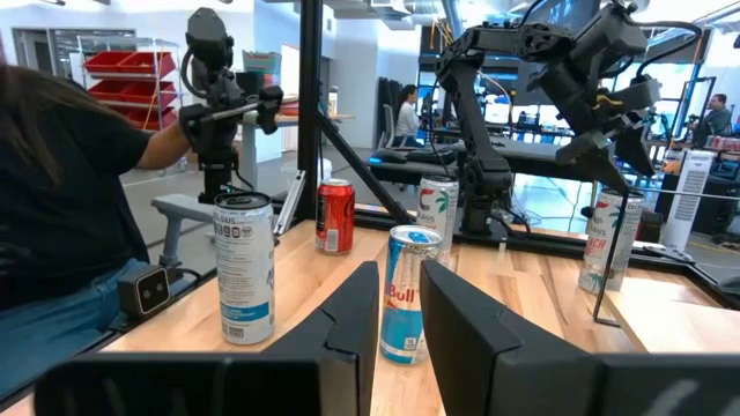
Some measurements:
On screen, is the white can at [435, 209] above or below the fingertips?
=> Above
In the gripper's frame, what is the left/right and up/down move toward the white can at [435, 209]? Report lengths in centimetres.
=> Right 8.6 cm; down 13.1 cm
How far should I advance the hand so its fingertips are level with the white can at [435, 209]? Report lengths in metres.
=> Approx. 0.408 m
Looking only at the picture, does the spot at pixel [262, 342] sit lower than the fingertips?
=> Yes
